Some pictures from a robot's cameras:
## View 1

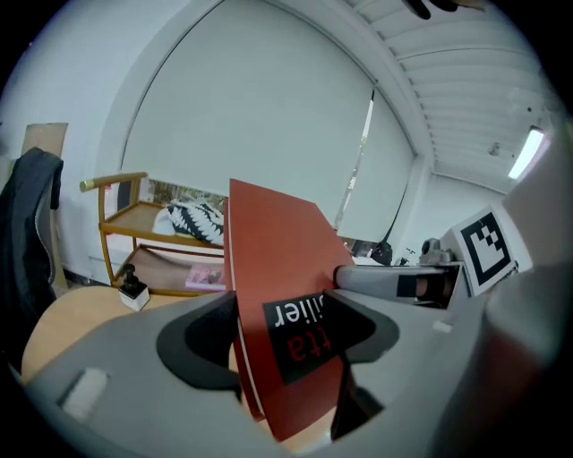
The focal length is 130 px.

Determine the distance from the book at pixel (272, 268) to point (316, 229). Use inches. Approximately 2.8 in.
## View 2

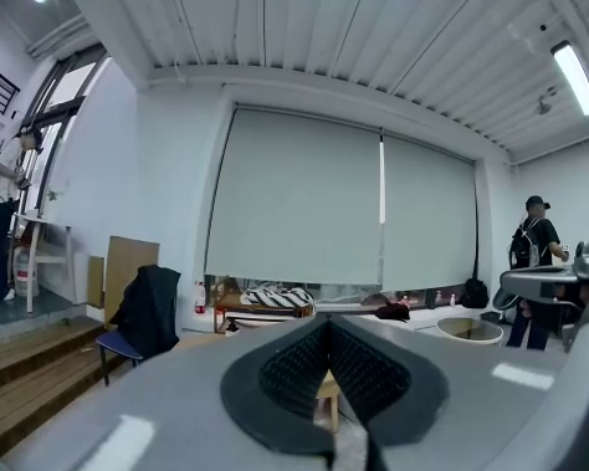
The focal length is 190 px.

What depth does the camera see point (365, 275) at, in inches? Approximately 71.2 in.
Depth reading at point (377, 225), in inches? Approximately 72.5 in.
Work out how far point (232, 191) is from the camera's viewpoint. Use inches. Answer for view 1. Approximately 5.0 in.
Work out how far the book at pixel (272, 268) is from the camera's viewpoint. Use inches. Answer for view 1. Approximately 3.8 in.
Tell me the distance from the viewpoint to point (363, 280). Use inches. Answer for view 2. Approximately 71.1 in.
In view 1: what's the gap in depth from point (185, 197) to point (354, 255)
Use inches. Approximately 42.5 in.
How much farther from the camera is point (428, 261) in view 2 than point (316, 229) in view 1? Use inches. 68.2 in.
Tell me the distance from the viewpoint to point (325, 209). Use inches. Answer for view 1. Approximately 46.6 in.
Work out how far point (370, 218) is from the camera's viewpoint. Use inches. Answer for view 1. Approximately 63.4 in.
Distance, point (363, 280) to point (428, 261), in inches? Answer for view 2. Approximately 35.1 in.
